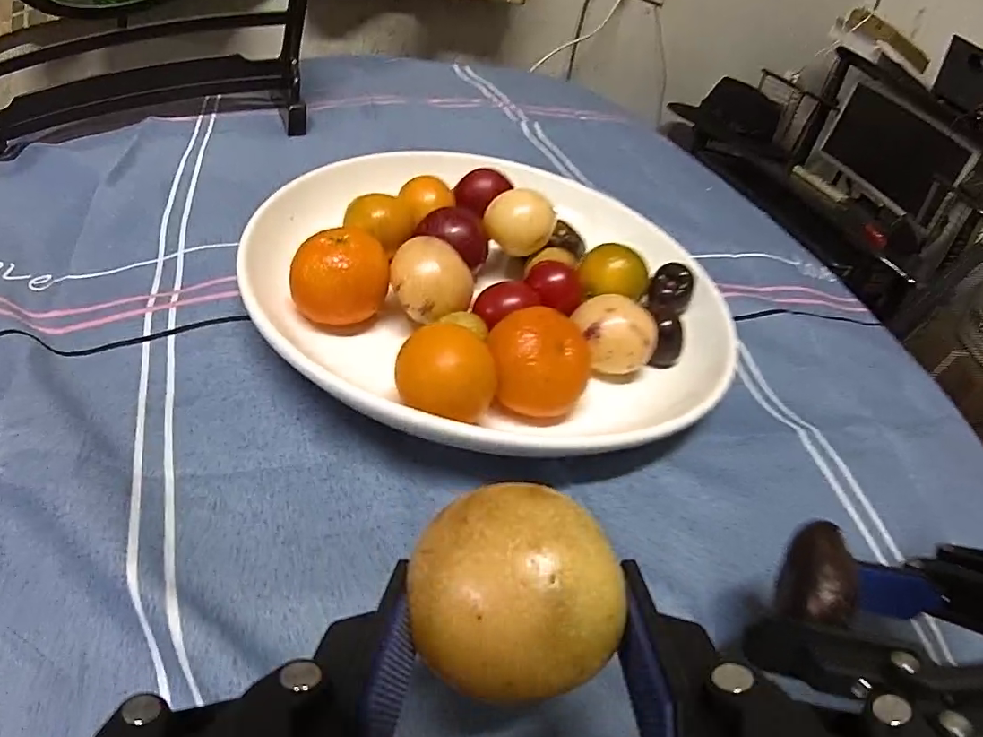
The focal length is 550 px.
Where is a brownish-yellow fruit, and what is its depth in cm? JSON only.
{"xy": [516, 581], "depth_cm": 9.6}
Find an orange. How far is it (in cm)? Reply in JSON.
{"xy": [541, 354], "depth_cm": 21.1}
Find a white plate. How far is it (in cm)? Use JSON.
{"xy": [616, 415], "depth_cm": 24.4}
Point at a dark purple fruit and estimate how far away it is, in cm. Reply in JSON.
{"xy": [671, 290], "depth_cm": 28.8}
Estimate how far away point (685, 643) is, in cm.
8.8
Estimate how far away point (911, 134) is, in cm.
99.1
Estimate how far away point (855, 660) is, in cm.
11.3
